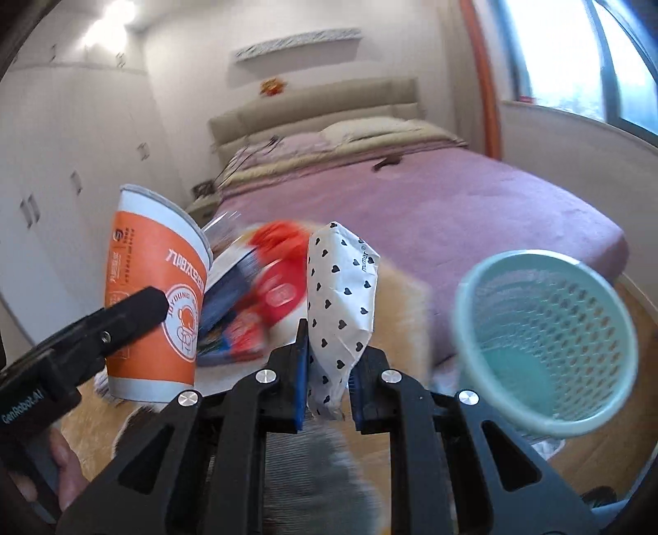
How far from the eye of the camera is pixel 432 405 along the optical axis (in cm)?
6.5

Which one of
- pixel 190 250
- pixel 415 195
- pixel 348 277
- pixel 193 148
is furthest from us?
pixel 193 148

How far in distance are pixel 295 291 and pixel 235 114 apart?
2055 millimetres

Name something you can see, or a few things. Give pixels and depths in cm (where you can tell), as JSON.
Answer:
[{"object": "red wrapper", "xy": [263, 296], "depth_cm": 25.5}, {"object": "pale green mesh wastebasket", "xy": [547, 345]}]

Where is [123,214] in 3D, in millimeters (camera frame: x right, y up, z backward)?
(-113, 29, -103)

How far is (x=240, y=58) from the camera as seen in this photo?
148.9 centimetres

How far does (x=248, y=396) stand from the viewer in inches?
2.77

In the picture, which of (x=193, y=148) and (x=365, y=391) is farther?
(x=193, y=148)

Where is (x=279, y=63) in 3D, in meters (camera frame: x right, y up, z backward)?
(-0.432, 1.758, -1.634)

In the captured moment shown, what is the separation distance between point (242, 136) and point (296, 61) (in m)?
0.848

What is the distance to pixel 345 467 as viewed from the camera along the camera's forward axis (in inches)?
5.45

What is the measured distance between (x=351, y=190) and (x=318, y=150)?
23.18 inches

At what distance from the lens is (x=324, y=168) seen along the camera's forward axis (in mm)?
1466

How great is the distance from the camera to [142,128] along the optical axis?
4.520ft

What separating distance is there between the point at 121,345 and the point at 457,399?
13.0 centimetres

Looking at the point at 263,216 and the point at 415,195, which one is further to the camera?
the point at 263,216

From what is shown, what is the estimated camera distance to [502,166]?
1.068 m

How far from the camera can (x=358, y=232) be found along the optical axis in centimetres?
76.4
